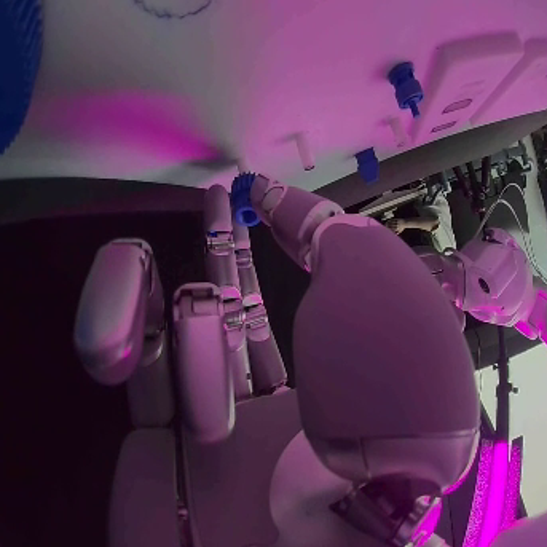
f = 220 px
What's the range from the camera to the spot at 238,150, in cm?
About 12.3 cm
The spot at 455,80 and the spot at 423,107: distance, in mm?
About 36 mm
